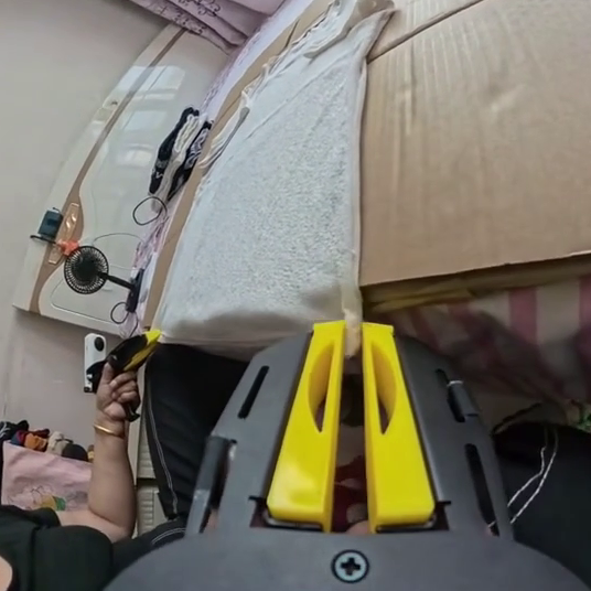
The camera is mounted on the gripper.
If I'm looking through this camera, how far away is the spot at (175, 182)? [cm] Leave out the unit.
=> 153.3
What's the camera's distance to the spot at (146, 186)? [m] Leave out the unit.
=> 1.937
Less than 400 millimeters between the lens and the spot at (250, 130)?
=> no
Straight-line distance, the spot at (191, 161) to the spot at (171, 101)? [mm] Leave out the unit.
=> 1159
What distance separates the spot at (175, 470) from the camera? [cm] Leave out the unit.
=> 71.3
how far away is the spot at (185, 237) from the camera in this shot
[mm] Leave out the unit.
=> 784
